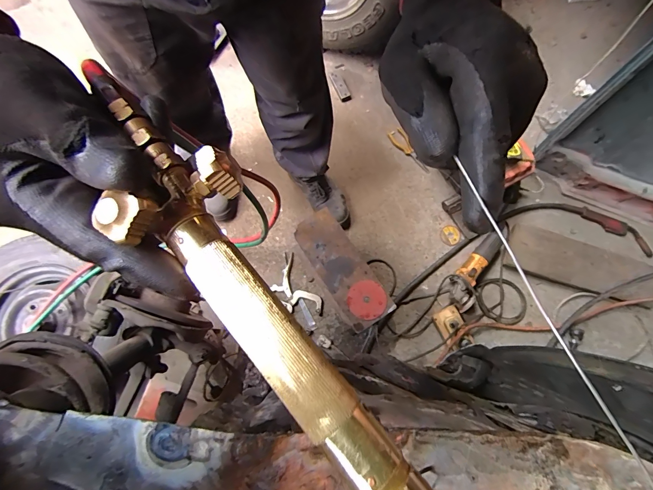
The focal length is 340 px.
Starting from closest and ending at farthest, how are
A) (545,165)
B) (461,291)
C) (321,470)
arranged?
(321,470), (461,291), (545,165)

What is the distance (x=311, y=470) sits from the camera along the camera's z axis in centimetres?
17.0

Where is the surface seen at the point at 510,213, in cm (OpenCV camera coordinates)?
(67.1, -11.3, 123.1)

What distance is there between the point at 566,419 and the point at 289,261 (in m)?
0.91

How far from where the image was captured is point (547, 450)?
0.20 metres

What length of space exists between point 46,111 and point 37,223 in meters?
0.05

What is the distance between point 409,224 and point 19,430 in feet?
3.77

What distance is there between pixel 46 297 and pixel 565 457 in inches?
51.06

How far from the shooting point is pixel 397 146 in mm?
1249

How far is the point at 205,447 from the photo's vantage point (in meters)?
0.14

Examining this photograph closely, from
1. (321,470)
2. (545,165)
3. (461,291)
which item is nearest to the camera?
(321,470)

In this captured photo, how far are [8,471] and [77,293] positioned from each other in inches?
44.12

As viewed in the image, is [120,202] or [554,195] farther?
[554,195]

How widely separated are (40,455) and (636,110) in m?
1.31

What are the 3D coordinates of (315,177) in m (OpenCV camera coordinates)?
(-0.034, -0.211, 1.051)

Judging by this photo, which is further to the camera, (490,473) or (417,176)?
(417,176)

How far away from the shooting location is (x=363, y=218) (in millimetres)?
1178

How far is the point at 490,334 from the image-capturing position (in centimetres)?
113.7

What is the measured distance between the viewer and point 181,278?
165 millimetres

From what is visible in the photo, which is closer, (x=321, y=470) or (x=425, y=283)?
(x=321, y=470)

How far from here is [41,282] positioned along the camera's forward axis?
3.471 feet

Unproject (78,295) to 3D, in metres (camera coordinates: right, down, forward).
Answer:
(-0.762, 0.156, 1.038)

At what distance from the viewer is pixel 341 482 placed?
179 millimetres
